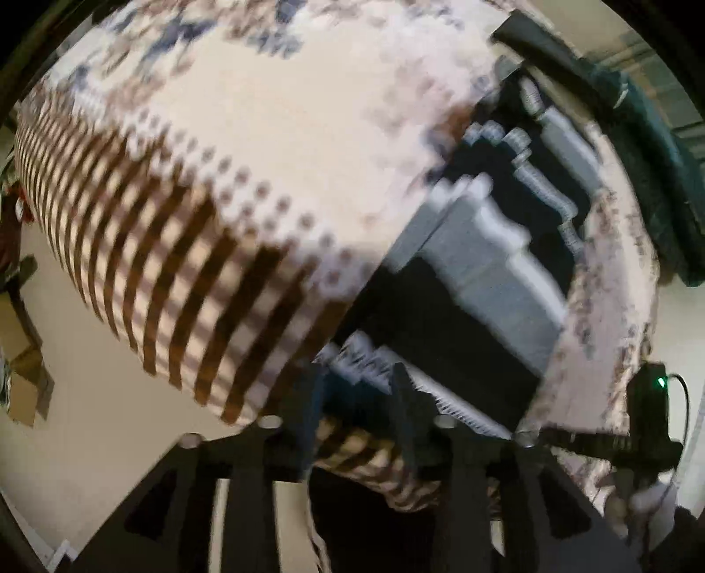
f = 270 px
- How much distance separates the camera from point [255, 297] in mm?
- Roughly 190 millimetres
- Which is nearer in depth, point [292, 425] or point [202, 102]?
- Point [292, 425]
- Distance of point [311, 292] from the lens in mm?
- Roughly 202 millimetres
- How far from the camera would you say point [343, 208] is in mm?
- Roughly 211 millimetres
- Find the distance between point [313, 237] and the camera. Answer in mm.
- Roughly 203 millimetres
- Kindly provide the distance between point [343, 208] and point [498, 115]. Answer in mm.
- Roughly 281 millimetres
